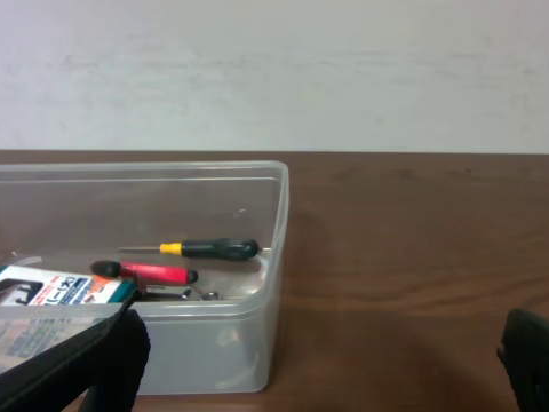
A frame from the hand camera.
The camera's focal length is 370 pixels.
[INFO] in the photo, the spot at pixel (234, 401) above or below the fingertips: below
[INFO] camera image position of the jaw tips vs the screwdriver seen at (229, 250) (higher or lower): lower
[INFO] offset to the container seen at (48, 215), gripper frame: left by 270 millimeters / down by 89 millimeters / forward by 251 millimeters
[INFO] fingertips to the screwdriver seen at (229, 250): 290 millimeters
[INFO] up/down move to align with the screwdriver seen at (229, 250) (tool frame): down by 123 millimeters
